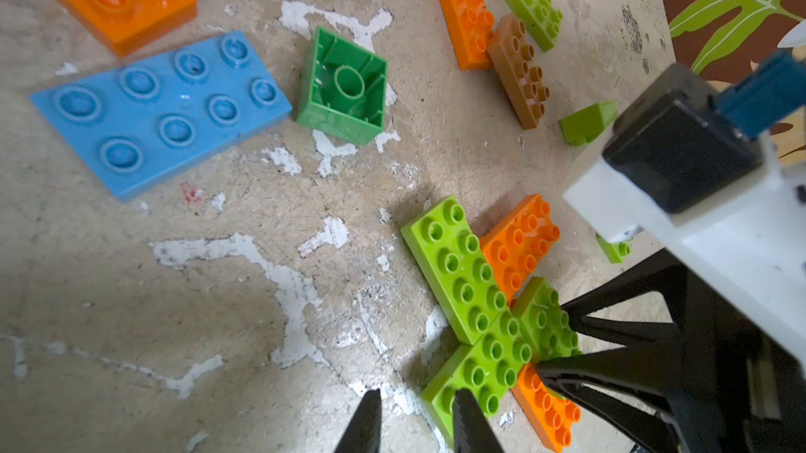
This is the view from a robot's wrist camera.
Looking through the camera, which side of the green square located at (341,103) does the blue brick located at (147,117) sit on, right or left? left
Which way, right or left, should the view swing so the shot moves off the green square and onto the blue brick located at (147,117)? left
